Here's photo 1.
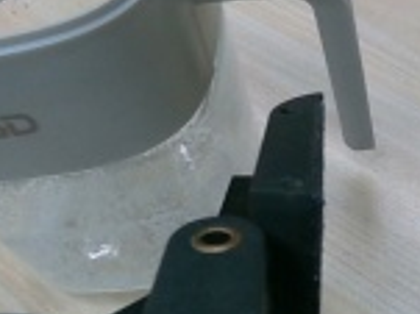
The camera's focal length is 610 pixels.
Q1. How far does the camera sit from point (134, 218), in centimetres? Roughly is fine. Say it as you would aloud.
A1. Sixteen centimetres

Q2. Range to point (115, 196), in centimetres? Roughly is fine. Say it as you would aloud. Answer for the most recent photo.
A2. Fifteen centimetres

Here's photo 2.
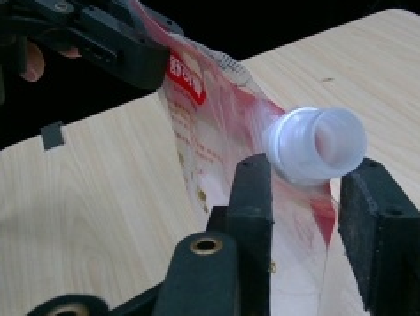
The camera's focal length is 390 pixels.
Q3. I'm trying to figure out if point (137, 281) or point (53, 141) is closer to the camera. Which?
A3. Point (137, 281)

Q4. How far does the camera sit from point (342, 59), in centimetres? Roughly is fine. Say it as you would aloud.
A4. Forty-eight centimetres

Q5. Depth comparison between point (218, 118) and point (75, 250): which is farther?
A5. Point (75, 250)

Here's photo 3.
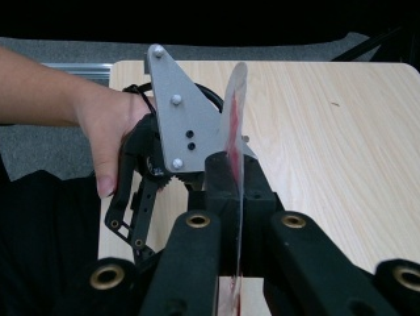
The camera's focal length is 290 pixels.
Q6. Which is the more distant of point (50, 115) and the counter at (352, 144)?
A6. The counter at (352, 144)

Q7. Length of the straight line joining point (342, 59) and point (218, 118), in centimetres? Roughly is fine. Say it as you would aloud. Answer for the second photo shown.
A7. Thirty-nine centimetres

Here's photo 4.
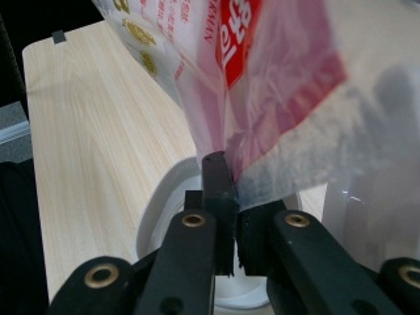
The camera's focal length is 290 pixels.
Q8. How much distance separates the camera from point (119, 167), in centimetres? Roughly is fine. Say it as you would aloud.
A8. Thirty centimetres

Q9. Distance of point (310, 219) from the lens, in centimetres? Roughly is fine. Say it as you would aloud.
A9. Seven centimetres

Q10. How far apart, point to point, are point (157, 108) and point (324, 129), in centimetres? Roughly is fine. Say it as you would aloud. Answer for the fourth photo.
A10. Thirty centimetres

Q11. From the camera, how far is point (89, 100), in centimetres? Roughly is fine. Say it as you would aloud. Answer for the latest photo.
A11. Thirty-seven centimetres

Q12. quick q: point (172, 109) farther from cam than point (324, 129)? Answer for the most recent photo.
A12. Yes

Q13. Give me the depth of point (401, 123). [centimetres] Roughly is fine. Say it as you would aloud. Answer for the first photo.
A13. Twenty centimetres

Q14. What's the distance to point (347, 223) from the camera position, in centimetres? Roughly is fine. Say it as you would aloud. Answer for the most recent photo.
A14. Ten centimetres

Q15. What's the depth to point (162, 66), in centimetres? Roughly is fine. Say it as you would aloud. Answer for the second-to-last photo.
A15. Sixteen centimetres

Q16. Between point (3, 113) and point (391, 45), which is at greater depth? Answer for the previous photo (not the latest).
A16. Point (391, 45)

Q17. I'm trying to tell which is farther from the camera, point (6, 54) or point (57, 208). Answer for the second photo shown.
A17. Point (57, 208)

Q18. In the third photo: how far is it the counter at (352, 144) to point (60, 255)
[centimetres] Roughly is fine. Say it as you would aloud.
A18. Forty-six centimetres

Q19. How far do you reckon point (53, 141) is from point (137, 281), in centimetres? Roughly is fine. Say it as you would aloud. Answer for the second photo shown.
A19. Twenty-two centimetres

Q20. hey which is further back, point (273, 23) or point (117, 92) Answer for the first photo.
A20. Point (273, 23)

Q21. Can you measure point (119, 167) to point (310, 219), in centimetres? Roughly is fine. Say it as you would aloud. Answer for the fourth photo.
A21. Twenty-five centimetres

